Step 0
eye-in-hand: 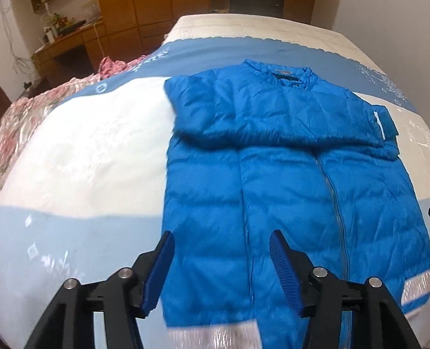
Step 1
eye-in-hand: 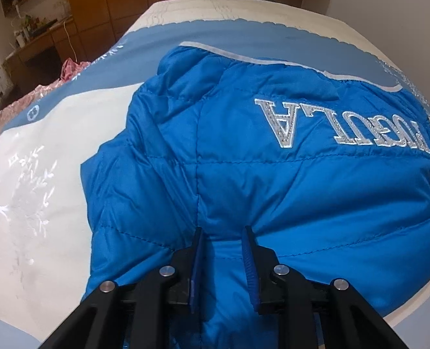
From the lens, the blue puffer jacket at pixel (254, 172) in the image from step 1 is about 4.8 in away.
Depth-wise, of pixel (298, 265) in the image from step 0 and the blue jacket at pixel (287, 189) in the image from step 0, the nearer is pixel (298, 265) in the image from step 0.
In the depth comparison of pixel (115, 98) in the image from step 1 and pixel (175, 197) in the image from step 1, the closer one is pixel (175, 197) in the image from step 1.
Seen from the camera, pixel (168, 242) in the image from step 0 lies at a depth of 4.1 in.
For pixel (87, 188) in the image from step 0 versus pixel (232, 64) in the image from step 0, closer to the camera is pixel (87, 188) in the image from step 0.
